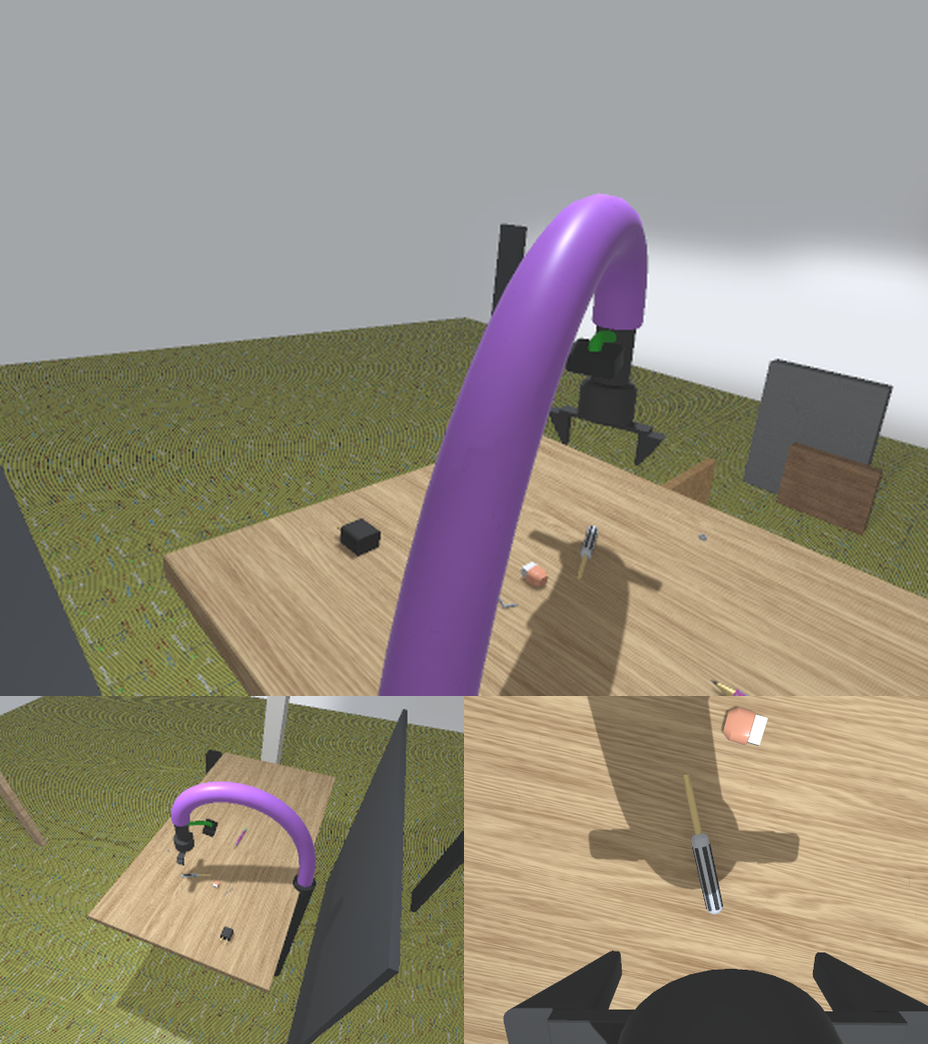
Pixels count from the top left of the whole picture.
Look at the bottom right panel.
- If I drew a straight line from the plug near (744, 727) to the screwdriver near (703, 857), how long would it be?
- Around 10.2 cm.
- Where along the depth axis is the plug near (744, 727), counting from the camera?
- Its depth is about 23.0 cm.
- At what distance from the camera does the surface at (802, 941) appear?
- I'd say 30.2 cm.
